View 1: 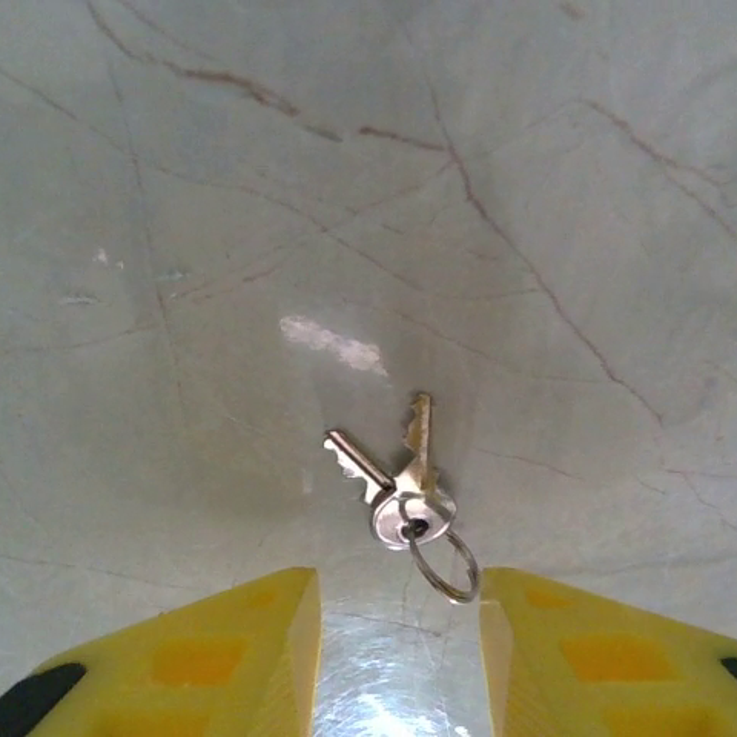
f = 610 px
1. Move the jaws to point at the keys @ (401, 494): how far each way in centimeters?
right: 0.0 cm / up: 1.1 cm
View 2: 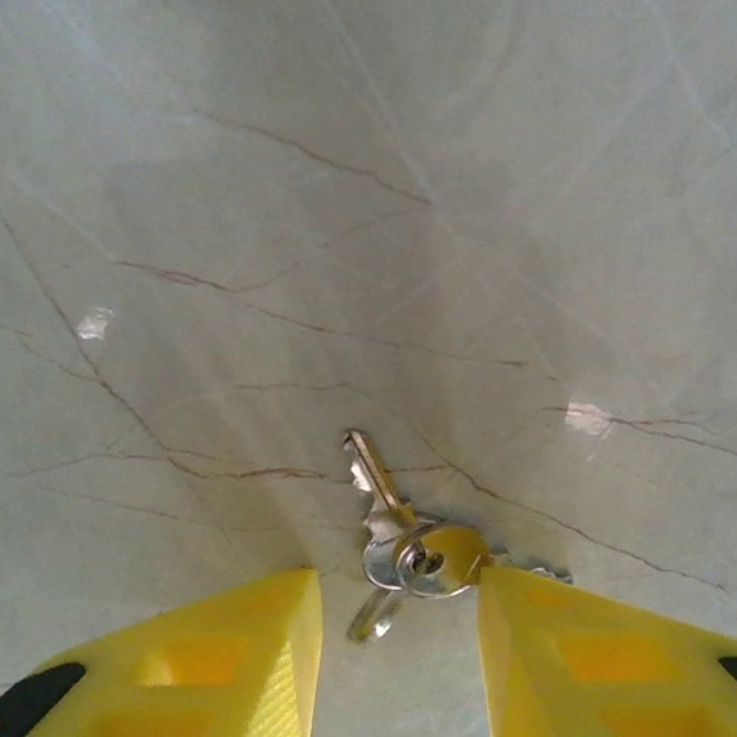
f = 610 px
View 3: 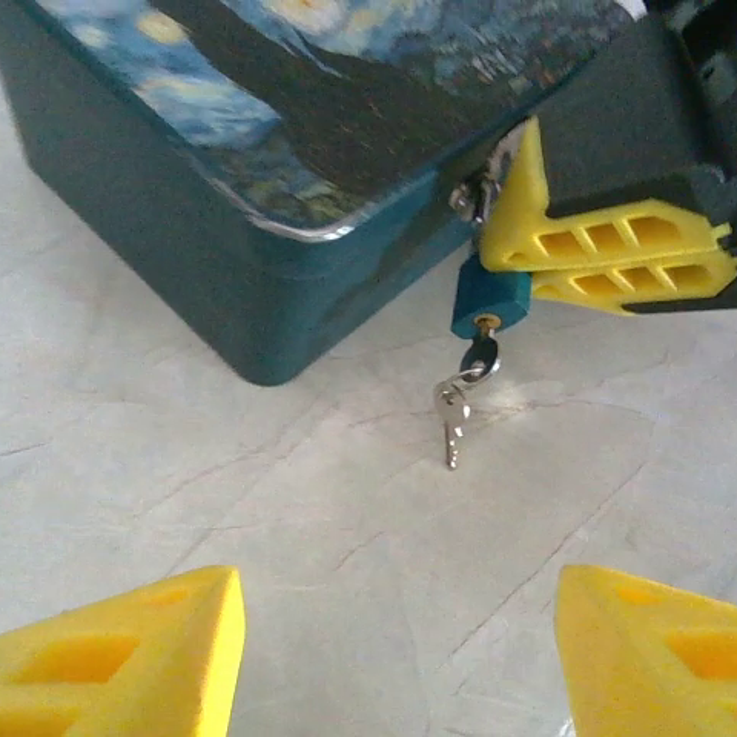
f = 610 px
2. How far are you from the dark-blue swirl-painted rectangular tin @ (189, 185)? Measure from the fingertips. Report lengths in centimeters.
9.4 cm
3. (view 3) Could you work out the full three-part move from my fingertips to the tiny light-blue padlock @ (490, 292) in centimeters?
right: 2.6 cm / up: 1.9 cm / forward: 9.1 cm
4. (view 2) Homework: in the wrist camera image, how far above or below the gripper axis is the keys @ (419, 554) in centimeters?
up: 0.9 cm
